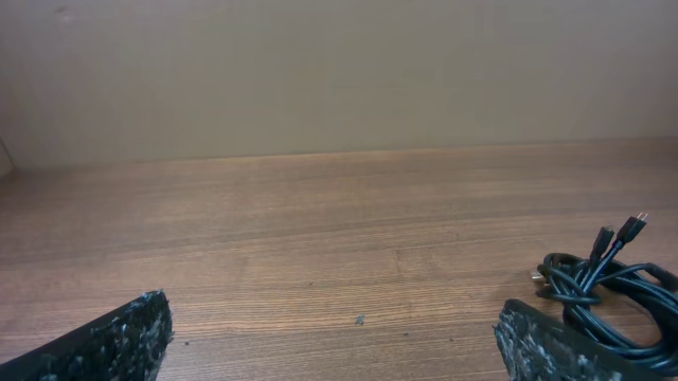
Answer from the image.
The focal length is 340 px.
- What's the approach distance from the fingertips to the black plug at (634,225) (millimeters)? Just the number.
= 165
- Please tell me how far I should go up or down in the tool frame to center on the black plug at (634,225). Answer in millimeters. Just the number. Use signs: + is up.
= -74
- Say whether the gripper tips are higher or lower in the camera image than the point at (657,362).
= Higher
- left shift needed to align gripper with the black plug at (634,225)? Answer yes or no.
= No
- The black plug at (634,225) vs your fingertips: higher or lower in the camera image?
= Higher
